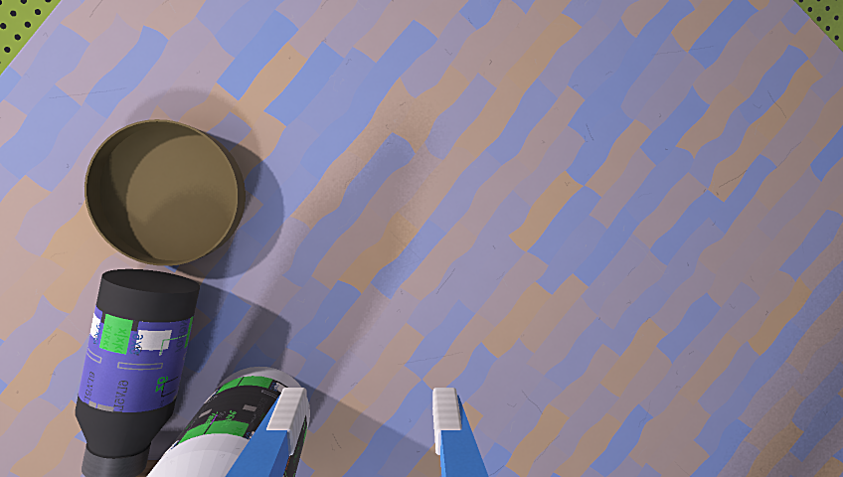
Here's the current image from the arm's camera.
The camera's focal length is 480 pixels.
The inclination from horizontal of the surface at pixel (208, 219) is 0°.
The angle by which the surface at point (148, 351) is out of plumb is 58°.
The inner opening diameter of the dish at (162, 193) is 7.5 centimetres.
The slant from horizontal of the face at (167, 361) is 58°.
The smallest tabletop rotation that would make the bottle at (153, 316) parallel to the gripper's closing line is 77°.
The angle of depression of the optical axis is 82°.
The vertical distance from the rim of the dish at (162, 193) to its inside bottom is 1.2 centimetres.
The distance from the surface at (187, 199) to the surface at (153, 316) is 6.8 centimetres.
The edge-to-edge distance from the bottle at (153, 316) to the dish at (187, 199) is 0.6 centimetres.
